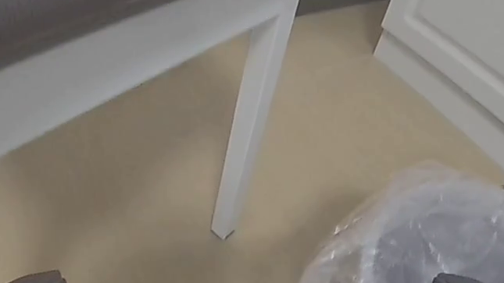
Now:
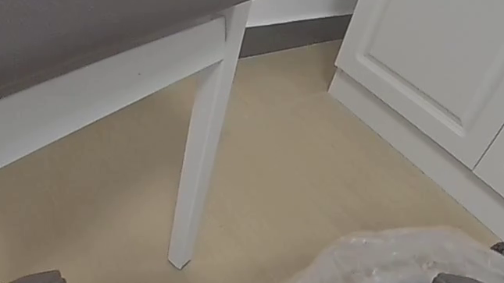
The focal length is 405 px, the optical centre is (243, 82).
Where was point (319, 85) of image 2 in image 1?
[364, 48]
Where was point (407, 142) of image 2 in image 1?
[457, 108]
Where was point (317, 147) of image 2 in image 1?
[364, 112]
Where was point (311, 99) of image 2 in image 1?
[356, 63]
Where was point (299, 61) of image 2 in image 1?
[344, 23]
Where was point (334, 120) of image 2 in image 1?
[381, 84]
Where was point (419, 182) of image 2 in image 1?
[469, 151]
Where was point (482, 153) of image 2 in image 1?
out of view
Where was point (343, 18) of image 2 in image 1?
out of view
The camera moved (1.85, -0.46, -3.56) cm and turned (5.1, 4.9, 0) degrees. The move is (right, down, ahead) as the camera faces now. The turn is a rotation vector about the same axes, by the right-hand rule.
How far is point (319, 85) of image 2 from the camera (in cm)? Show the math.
Match in image 1: (364, 48)
Lens distortion: small
Corrected for the turn = (364, 48) rotated by (-5.1, -4.9, 0) degrees = (327, 84)
Disparity in x = 327 - 319 = 8 px, too small to triangulate
Depth by eye ≈ 104.7 cm
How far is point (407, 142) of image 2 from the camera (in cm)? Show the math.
Match in image 1: (457, 108)
Lens distortion: too large to triangulate
Depth by eye ≈ 85.4 cm
